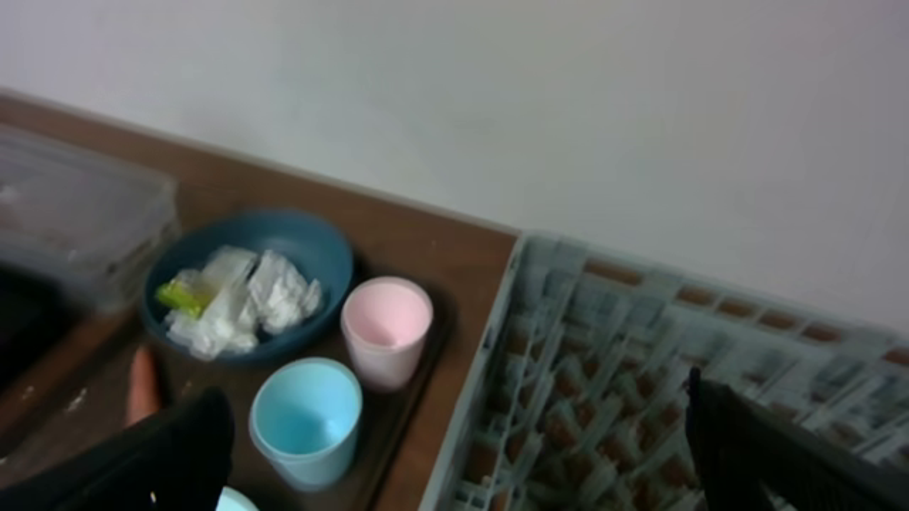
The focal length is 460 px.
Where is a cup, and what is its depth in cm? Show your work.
Pixel: (387, 312)
Edge pixels: (365, 384), (398, 279)
Apparent size = sqrt((398 - 365)^2 + (384 - 279)^2) = 110 px
Actual size: about 10.5 cm
Depth = focal length * actual size / apparent size = 460 * 10.5 / 110 = 43.9 cm
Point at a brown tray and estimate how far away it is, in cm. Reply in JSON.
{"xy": [83, 425], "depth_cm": 38.8}
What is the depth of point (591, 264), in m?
0.474
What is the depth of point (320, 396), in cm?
36.9
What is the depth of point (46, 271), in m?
0.436
